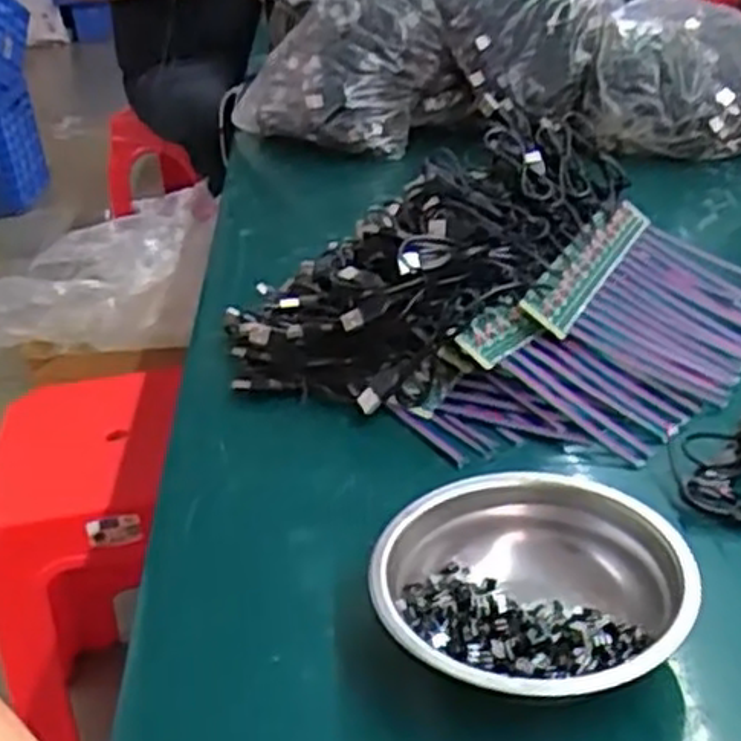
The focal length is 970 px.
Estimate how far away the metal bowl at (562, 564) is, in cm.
40.3
